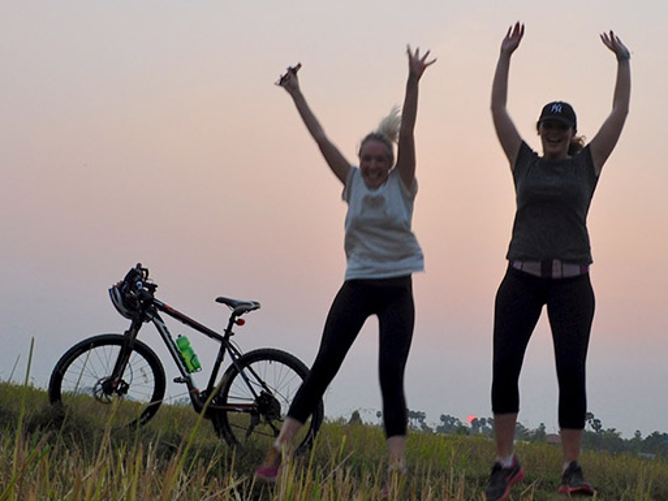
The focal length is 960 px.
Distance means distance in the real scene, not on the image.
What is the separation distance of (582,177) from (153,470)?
2.94m

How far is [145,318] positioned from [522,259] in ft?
11.6

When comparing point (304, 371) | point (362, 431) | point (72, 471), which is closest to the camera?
point (72, 471)

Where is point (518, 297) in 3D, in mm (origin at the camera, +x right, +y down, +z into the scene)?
(1018, 258, 5305)

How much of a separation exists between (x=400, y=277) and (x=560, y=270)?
861mm

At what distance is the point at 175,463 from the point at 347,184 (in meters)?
2.91

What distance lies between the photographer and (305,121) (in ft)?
18.6

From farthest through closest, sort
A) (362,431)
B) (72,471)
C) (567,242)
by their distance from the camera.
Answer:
(362,431), (567,242), (72,471)

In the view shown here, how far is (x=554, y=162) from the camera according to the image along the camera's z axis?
208 inches

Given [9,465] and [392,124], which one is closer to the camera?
[9,465]

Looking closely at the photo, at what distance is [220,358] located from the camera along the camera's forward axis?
741 cm

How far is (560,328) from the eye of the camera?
5.28 metres

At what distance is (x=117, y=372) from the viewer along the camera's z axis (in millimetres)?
7630

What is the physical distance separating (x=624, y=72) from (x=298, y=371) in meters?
3.25

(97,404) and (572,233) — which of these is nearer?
(572,233)

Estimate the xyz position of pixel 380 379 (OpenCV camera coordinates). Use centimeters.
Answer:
(26, 72, 533)

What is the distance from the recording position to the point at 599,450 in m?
10.6

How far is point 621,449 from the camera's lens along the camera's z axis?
34.3 feet

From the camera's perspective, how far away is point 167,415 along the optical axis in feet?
29.5

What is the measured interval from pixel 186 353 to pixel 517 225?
10.9ft

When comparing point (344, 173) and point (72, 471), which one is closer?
point (72, 471)

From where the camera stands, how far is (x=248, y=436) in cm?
736

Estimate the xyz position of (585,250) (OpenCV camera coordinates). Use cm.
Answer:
(136, 0, 521)
